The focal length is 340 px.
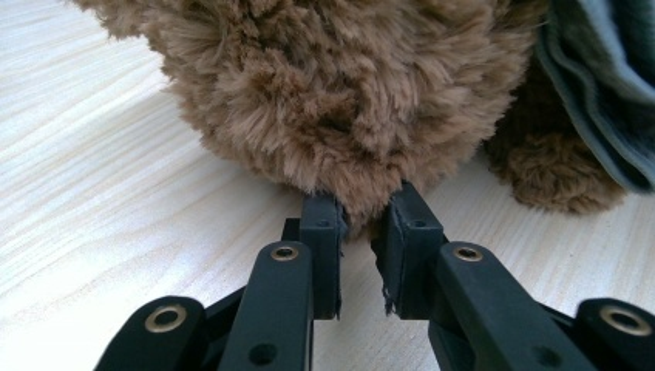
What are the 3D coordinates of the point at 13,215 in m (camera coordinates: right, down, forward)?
(-0.132, 0.012, 0.140)

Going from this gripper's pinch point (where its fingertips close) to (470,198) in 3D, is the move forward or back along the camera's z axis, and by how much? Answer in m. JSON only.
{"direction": "forward", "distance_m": 0.039}

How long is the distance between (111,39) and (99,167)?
133mm

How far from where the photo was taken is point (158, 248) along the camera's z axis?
132 mm

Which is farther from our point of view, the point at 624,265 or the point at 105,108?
the point at 105,108

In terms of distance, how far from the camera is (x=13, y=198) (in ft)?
0.477

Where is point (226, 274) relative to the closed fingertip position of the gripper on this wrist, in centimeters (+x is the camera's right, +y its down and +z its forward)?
(-4.7, 2.6, 1.2)

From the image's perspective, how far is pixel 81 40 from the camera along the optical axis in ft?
0.776

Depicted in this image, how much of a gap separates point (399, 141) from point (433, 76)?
1.8 centimetres

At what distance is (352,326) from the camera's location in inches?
4.54

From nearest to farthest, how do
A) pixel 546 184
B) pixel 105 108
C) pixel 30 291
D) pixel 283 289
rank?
pixel 283 289, pixel 30 291, pixel 546 184, pixel 105 108

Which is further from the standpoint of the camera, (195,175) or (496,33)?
(195,175)

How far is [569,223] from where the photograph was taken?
0.145 metres

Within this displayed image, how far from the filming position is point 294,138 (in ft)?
0.287

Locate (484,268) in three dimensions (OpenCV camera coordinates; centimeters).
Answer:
(3.1, 1.6, 6.7)

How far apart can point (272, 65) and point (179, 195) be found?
9.2cm

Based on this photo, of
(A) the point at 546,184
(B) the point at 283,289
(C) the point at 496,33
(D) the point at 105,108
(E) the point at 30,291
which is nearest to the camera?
(B) the point at 283,289

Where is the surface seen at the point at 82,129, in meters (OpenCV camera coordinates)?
(-0.129, -0.030, 0.176)

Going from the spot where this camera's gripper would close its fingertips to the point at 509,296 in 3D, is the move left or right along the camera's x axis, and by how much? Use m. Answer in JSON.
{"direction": "right", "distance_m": 0.022}

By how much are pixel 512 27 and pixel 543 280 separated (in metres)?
0.095

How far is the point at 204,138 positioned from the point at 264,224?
0.047 m

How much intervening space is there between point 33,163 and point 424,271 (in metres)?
0.185

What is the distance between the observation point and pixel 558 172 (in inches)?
5.67

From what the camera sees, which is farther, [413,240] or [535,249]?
[535,249]

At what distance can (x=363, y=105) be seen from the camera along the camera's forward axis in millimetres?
81

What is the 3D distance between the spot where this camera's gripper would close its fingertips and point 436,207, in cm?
5.2

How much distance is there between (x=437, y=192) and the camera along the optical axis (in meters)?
0.155
